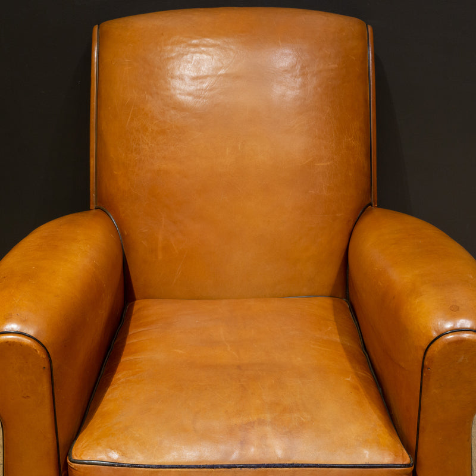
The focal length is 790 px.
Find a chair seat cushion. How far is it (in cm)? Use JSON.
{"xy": [238, 394], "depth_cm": 138.7}
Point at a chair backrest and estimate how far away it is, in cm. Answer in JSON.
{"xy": [231, 148], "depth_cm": 174.1}
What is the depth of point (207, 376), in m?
1.436
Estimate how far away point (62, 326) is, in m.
1.321
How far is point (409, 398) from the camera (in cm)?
130.7
